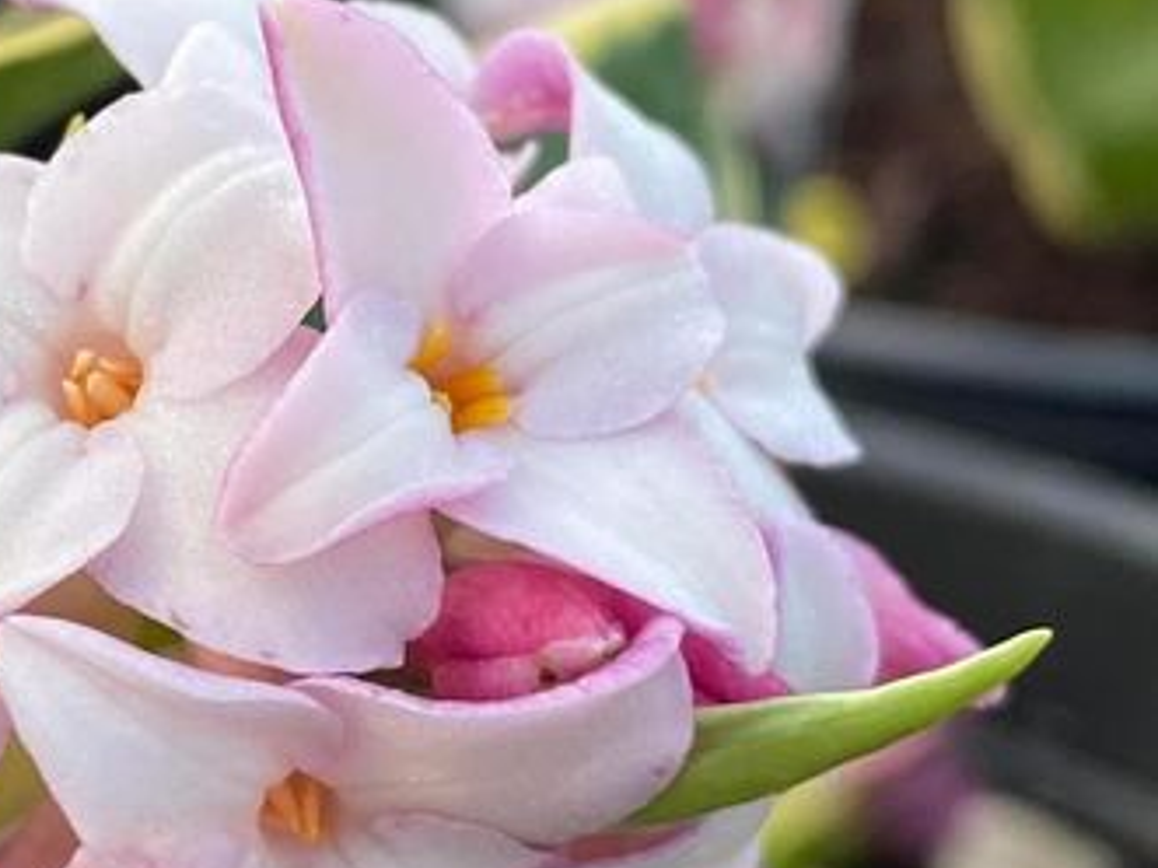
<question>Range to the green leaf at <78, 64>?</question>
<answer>approx. 17.7 cm</answer>
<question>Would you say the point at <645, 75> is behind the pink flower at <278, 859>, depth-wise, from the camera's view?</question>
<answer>yes</answer>
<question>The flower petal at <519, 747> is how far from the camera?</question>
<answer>approx. 14.1 cm</answer>
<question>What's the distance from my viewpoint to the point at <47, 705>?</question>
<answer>approx. 14.0 cm</answer>
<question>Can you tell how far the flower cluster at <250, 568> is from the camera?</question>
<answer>approx. 14.1 cm</answer>
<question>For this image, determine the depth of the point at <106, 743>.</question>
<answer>approx. 14.0 cm</answer>
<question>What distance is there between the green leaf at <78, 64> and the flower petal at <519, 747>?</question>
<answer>approx. 4.7 cm</answer>
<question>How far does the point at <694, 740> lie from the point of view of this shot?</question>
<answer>approx. 14.2 cm</answer>
